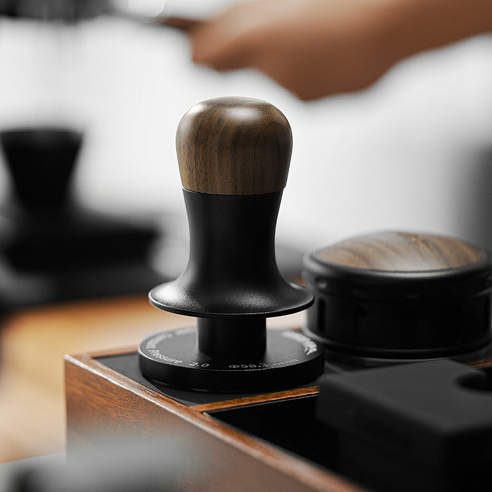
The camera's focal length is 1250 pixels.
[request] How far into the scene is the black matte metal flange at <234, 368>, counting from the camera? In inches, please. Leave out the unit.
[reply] 15.4
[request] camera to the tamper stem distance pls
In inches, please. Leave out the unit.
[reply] 15.7
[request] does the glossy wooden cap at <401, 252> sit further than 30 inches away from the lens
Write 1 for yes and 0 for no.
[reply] 0
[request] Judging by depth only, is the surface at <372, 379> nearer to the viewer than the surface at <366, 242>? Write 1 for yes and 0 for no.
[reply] 1
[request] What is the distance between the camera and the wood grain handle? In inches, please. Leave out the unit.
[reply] 14.7
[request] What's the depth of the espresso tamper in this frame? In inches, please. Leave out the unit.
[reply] 15.4
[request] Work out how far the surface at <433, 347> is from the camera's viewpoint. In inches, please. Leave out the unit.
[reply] 16.6
